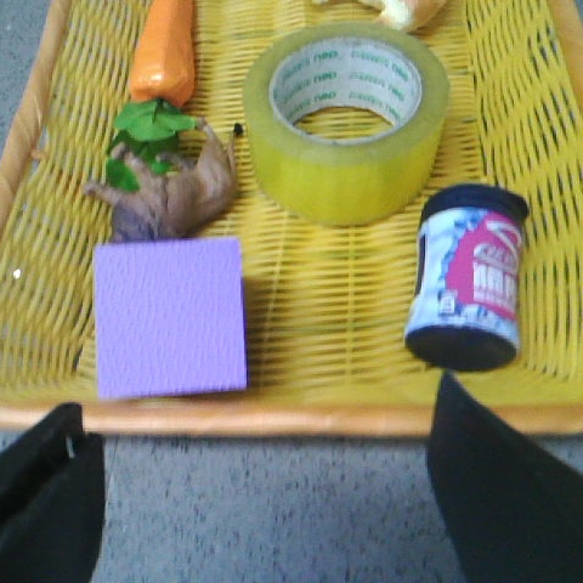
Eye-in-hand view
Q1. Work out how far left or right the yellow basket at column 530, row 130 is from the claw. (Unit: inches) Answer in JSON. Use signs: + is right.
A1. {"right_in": 6}

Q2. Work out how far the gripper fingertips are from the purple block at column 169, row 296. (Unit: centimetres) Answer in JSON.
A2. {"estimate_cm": 13}

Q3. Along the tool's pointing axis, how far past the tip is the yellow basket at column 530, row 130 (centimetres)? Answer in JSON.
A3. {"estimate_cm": 23}

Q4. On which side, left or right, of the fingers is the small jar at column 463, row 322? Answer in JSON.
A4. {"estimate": "right"}

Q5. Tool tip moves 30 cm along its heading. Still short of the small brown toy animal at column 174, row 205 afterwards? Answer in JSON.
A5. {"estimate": false}

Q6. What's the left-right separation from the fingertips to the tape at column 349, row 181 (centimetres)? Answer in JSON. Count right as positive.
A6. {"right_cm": 5}

